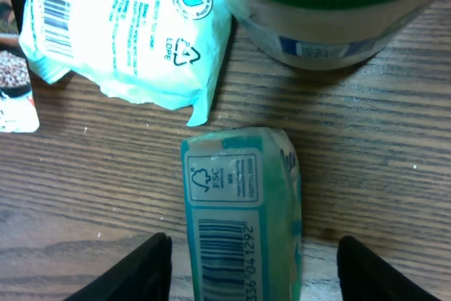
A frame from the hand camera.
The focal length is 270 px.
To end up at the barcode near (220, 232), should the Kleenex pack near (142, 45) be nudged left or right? Right
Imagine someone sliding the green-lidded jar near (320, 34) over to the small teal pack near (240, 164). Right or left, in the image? Left
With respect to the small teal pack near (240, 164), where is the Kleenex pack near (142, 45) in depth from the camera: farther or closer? Farther
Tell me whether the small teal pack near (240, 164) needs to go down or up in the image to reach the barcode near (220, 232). Down
